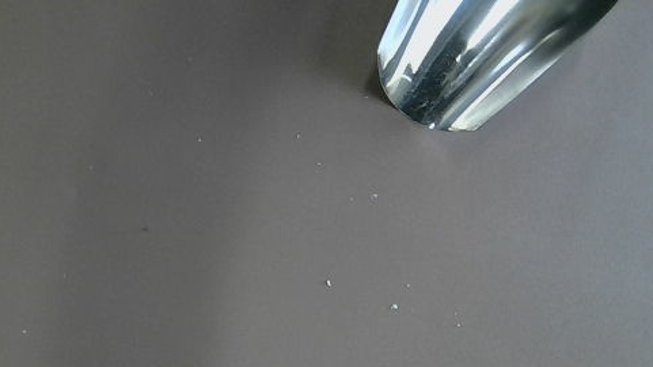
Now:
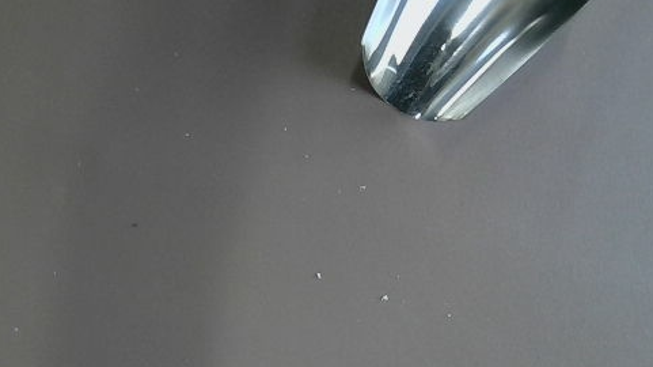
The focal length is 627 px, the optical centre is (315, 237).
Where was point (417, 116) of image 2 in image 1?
[431, 126]
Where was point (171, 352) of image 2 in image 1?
[180, 357]
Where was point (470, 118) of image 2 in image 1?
[483, 129]
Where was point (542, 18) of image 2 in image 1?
[559, 30]
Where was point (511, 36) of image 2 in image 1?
[527, 47]
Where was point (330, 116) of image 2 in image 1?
[343, 123]
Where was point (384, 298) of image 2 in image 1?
[394, 306]
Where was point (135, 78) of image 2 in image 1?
[148, 81]
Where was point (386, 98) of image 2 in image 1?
[400, 107]
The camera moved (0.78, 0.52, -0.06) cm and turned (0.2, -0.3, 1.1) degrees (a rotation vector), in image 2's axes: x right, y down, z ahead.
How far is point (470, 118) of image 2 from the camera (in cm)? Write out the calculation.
Same point in image 1: (483, 129)
Lens distortion: small
With the camera's turn undone = (483, 129) rotated by (-0.2, 0.3, -1.1) degrees = (484, 128)
Shift in x = 484 - 470 = 14 px
Pixels from centre = 484 - 315 = 169 px
Depth = (focal length * move right - pixels from centre * move ahead) / shift = (627 * 0.78 - 169 * (-0.06)) / 14 = (489.06 - (-10.14)) / 14 = 499.2 / 14 = 35.7 cm
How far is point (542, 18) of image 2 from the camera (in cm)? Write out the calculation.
Same point in image 1: (559, 30)
Lens distortion: small
With the camera's turn undone = (559, 30) rotated by (-0.2, 0.3, -1.1) degrees = (558, 27)
Shift in x = 558 - 542 = 16 px
Pixels from centre = 558 - 315 = 243 px
Depth = (focal length * move right - pixels from centre * move ahead) / shift = (627 * 0.78 - 243 * (-0.06)) / 16 = (489.06 - (-14.58)) / 16 = 503.64 / 16 = 31.5 cm
